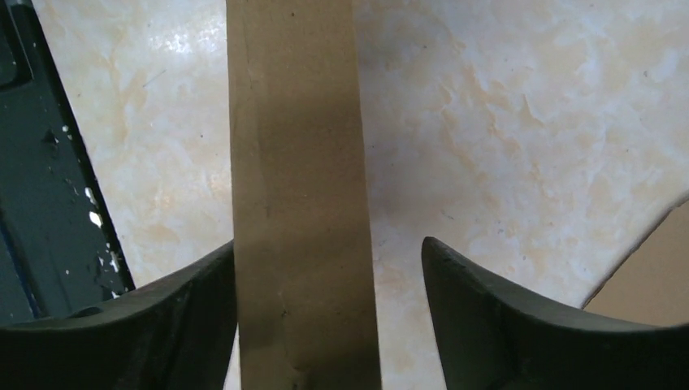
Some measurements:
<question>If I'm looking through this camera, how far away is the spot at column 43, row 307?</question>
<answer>About 24.2 cm</answer>
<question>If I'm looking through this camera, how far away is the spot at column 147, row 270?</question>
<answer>About 24.7 cm</answer>
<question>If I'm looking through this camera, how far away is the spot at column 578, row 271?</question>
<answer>About 26.4 cm</answer>
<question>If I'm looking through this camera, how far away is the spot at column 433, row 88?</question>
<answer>About 24.7 cm</answer>
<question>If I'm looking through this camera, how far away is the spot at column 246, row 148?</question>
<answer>About 10.0 cm</answer>
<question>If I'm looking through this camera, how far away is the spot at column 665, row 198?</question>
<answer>About 26.3 cm</answer>
